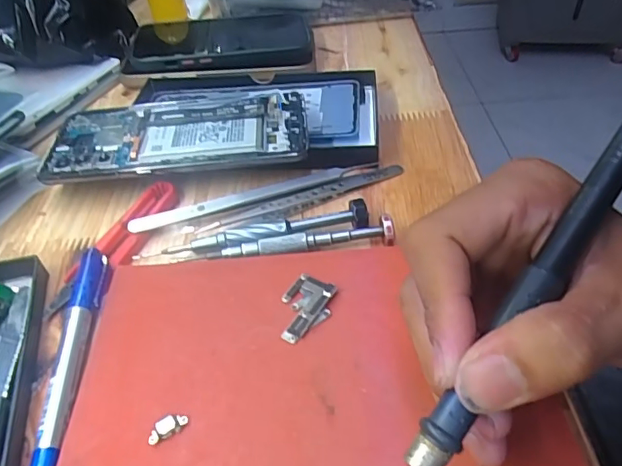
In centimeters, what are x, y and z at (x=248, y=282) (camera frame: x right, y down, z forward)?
(-3.1, 2.5, 25.7)

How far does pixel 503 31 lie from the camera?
1.554m

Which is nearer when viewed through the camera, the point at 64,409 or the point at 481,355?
the point at 481,355

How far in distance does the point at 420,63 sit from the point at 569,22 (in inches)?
54.51

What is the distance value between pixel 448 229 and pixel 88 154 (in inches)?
9.43

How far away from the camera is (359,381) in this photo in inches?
8.46

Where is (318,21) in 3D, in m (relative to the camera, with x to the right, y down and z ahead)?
(0.007, -0.197, 0.476)

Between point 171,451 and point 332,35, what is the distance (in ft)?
1.270

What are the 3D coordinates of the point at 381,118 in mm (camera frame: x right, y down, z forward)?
(51, -82, 367)

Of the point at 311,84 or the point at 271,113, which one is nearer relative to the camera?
the point at 271,113

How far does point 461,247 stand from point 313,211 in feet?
0.501

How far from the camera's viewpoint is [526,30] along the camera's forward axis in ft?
5.082

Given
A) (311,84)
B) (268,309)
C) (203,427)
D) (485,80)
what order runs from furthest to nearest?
(485,80) > (311,84) > (268,309) > (203,427)

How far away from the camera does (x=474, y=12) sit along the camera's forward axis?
1.724 metres

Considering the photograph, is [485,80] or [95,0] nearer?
[95,0]

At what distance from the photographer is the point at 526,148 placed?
5.558ft

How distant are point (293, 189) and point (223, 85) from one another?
0.444 ft

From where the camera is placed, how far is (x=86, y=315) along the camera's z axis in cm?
24.4

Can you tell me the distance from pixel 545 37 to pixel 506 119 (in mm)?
270

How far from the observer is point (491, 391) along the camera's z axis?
144mm

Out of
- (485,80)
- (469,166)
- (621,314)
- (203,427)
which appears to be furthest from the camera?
(485,80)

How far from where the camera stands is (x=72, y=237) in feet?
0.983

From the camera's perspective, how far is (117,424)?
20.6cm
